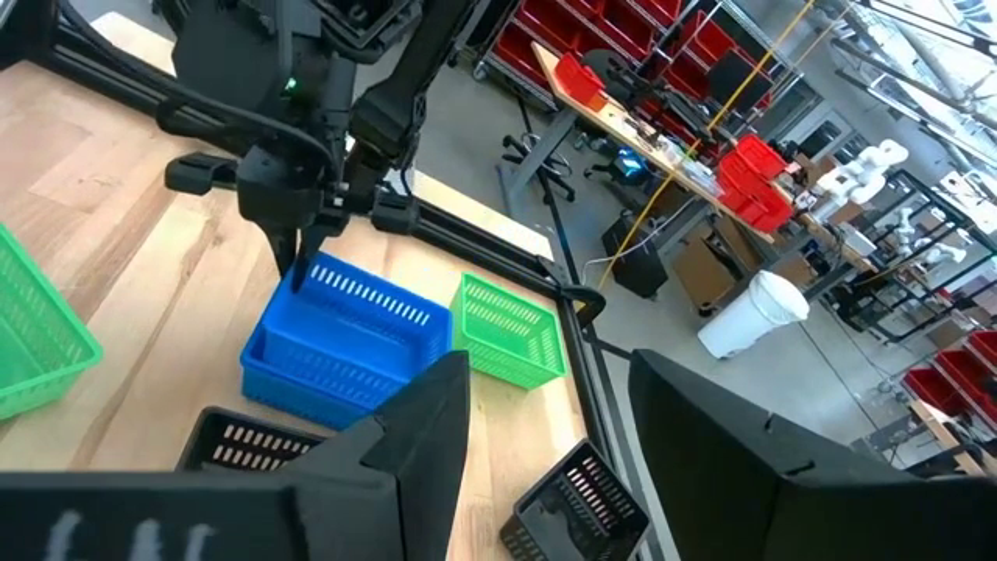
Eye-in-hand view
Horizontally, the blue basket at pixel <351, 335> is offset from the gripper to the left.
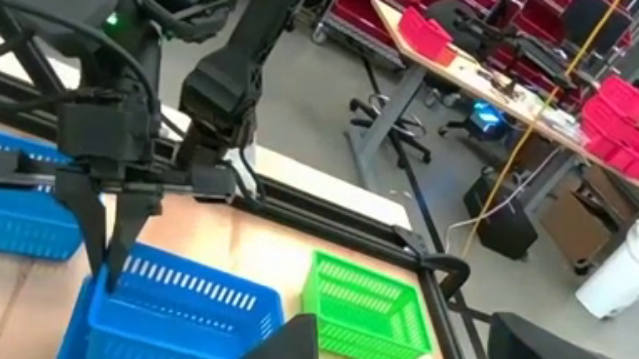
Horizontally, the blue basket at pixel <184, 319> is offset from the gripper to the left.
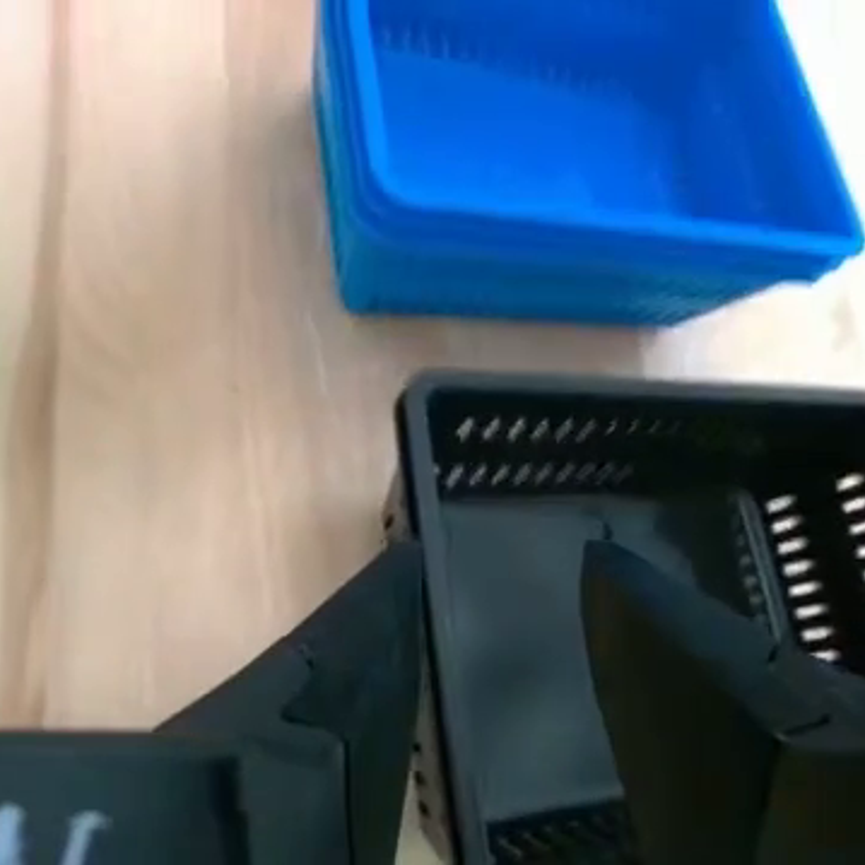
Horizontally, the blue basket at pixel <584, 172> is offset from the gripper to the right.
